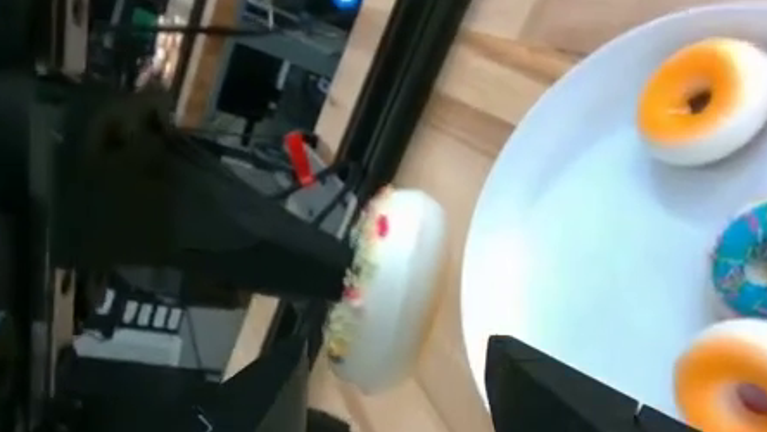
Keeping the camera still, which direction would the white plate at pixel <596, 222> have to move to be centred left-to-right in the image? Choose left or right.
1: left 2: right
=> 1
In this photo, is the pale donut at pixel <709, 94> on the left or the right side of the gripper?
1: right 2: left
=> 1
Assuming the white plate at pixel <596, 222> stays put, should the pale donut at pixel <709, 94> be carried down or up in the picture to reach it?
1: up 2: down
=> 2
